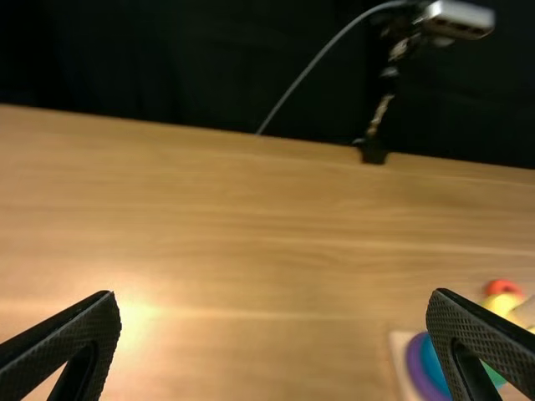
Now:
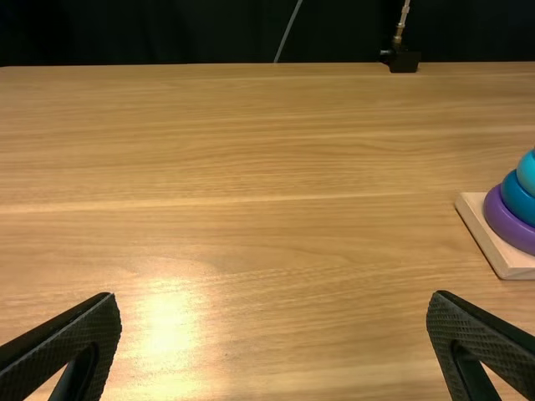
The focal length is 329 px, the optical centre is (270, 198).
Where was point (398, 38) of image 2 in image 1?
[373, 130]
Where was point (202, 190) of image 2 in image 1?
[171, 299]
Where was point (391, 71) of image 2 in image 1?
[362, 161]
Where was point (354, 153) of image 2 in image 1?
[312, 265]
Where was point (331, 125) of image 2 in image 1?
[297, 227]
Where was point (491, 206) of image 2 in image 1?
[411, 356]
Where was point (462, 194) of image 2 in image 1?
[391, 333]
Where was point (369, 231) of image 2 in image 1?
[310, 361]
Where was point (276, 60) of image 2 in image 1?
[260, 131]
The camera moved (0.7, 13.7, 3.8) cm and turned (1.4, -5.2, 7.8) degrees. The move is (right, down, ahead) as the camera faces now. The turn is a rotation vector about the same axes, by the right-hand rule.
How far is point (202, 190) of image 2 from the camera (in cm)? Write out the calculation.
Match in image 1: (171, 299)
Lens distortion: small
Corrected for the turn = (171, 299) rotated by (-1.4, 5.2, -7.8) degrees = (217, 316)
Parallax in y = 316 - 190 = 126 px
Pixels from centre = 316 - 198 = 118 px
Depth = (focal length * move down - pixels from centre * move ahead) / parallax = (329 * 13.7 - 118 * 3.8) / 126 = (4507.3 - 448.4) / 126 = 4058.9 / 126 = 32.2 cm
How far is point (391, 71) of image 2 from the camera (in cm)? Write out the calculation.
Match in image 1: (362, 161)
Lens distortion: small
Corrected for the turn = (362, 161) rotated by (-1.4, 5.2, -7.8) degrees = (389, 154)
Parallax in y = 154 - 71 = 83 px
Pixels from centre = 154 - 198 = -44 px
Depth = (focal length * move down - pixels from centre * move ahead) / parallax = (329 * 13.7 - (-44) * 3.8) / 83 = (4507.3 - (-167.2)) / 83 = 4674.5 / 83 = 56.3 cm
